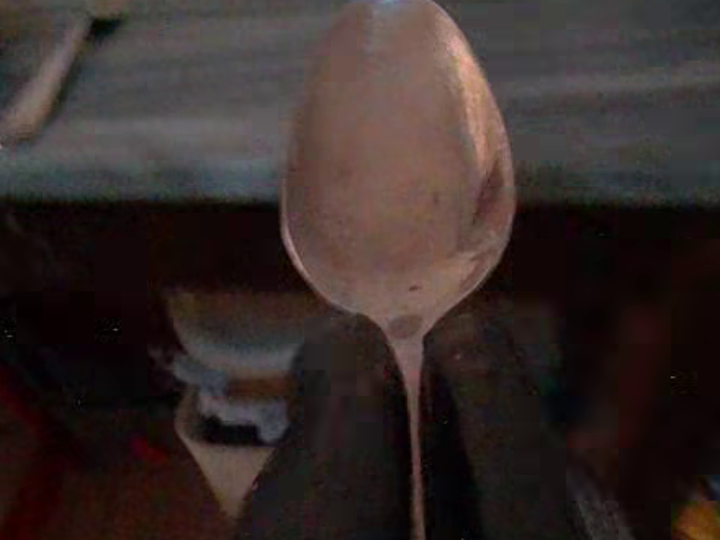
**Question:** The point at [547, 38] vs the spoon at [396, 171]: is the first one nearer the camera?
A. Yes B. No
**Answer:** B

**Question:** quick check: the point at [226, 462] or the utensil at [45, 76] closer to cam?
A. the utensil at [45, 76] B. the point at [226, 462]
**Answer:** A

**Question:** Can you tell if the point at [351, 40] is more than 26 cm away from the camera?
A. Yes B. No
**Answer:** B

